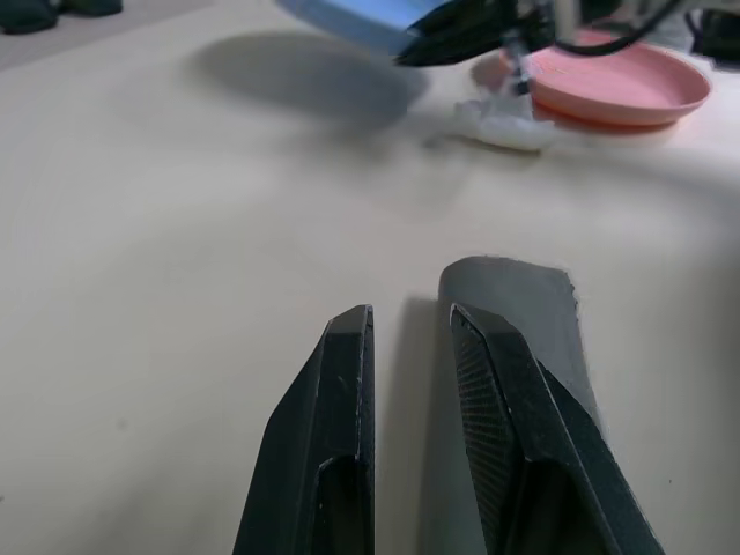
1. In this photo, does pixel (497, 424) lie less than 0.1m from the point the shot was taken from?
yes
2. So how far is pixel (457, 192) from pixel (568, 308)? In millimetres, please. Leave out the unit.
121
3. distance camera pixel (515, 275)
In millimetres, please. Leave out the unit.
196
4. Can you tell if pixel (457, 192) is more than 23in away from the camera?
no
